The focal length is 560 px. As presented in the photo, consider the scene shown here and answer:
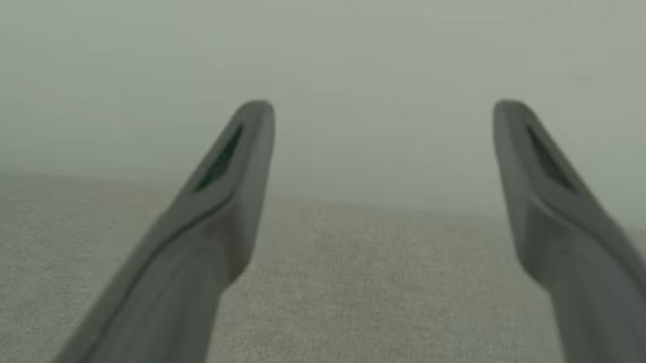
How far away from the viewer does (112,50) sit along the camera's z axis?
0.65m

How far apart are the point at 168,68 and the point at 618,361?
63.4 cm

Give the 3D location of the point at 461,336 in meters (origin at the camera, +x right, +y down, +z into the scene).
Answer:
(0.079, 0.087, 0.326)

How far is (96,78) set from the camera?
67.3cm

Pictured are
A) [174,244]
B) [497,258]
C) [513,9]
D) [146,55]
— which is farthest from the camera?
[146,55]

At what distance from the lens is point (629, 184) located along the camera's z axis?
1.929 feet

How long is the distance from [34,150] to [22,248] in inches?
15.31

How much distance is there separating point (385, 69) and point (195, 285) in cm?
53.5

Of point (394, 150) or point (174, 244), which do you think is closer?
point (174, 244)

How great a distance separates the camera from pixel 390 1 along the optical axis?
0.55 meters

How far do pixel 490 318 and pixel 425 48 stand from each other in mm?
316

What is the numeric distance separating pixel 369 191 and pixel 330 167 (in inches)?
2.11

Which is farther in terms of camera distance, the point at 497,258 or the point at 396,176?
the point at 396,176

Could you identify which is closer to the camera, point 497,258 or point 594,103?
point 497,258

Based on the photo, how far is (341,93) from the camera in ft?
2.00

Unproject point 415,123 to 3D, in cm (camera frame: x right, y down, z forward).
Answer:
(10.2, -6.4, 60.8)

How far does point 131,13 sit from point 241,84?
14.6 centimetres

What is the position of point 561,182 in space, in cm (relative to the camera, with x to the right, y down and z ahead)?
(3.8, 0.0, 8.7)

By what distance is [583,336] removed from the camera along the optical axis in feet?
0.24

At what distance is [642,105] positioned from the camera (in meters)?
0.54

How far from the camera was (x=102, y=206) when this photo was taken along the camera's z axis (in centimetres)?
46.4

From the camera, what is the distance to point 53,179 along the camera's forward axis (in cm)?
51.8

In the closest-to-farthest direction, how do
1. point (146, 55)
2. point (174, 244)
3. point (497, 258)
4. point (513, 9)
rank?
point (174, 244) < point (497, 258) < point (513, 9) < point (146, 55)
